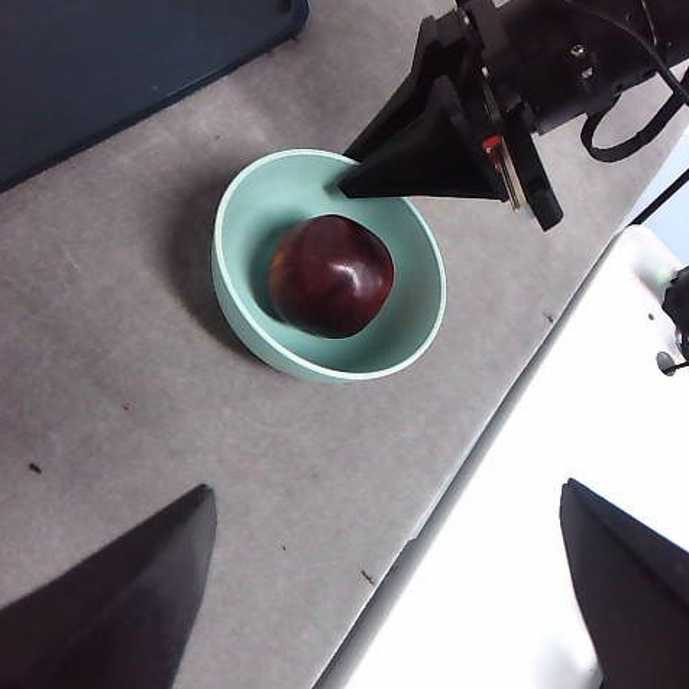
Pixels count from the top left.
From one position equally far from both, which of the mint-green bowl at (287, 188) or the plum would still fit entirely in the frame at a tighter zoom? the plum
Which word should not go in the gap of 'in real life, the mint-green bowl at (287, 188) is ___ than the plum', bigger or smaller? smaller
